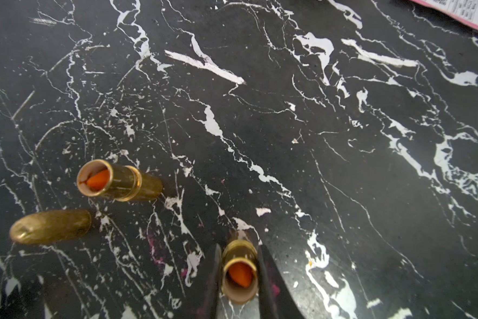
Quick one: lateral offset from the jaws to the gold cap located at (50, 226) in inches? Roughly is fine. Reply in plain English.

4 inches to the left.

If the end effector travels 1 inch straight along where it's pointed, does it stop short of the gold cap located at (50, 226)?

No

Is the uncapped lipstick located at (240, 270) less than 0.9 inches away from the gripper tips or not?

Yes

